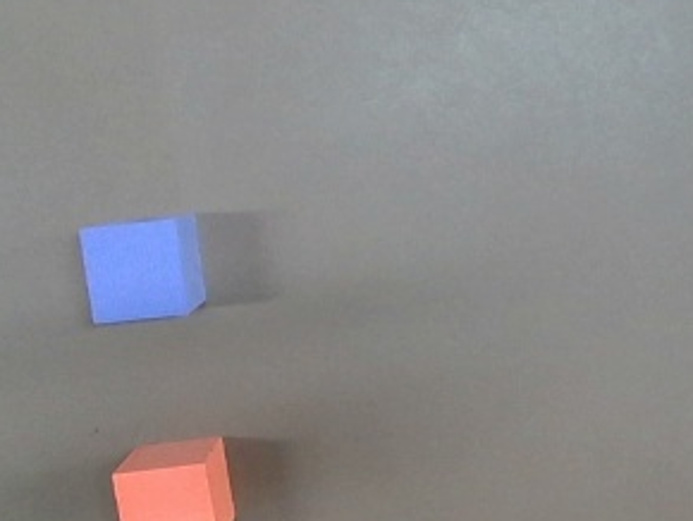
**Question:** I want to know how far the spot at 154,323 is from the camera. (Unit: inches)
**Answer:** approximately 25.3 inches

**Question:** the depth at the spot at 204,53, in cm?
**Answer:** approximately 61.6 centimetres

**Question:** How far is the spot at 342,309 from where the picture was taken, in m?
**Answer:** approximately 0.633 metres

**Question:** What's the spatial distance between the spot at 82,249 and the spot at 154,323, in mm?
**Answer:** approximately 69 millimetres

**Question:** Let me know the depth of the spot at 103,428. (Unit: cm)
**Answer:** approximately 65.4 centimetres

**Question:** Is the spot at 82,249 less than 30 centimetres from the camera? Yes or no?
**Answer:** no

